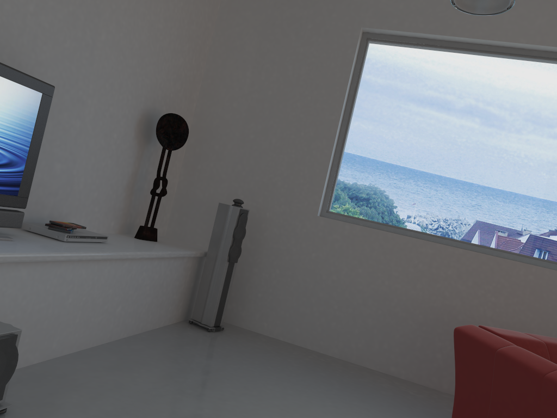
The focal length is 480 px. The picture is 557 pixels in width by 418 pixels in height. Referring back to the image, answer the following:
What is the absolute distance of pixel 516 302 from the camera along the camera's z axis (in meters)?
3.92

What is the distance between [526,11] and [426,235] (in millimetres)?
2071

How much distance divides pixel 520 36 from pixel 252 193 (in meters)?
2.71

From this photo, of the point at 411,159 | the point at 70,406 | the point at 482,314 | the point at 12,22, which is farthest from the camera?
the point at 411,159

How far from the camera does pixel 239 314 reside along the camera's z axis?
4614mm

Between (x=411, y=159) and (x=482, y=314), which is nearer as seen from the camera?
(x=482, y=314)

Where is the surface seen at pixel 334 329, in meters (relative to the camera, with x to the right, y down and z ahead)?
(0.50, 1.08, 4.34)

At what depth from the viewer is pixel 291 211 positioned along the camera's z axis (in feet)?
14.9

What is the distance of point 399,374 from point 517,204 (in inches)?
69.2

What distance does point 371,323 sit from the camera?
425 cm

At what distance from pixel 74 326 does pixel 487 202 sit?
3.38 meters

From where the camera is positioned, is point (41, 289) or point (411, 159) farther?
point (411, 159)

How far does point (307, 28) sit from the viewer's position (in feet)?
15.2

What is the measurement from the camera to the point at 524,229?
13.3 feet

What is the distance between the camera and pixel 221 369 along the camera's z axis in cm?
331

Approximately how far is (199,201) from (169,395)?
241cm

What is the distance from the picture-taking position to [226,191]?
476 centimetres

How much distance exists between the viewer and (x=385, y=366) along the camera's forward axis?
418 centimetres

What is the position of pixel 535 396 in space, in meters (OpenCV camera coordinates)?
(1.30, 0.95, 2.44)

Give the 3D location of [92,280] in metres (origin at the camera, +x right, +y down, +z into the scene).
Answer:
(-1.17, 0.45, 3.03)

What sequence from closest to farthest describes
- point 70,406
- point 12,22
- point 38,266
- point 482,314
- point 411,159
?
point 70,406 < point 38,266 < point 12,22 < point 482,314 < point 411,159

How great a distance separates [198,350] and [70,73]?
7.12 ft
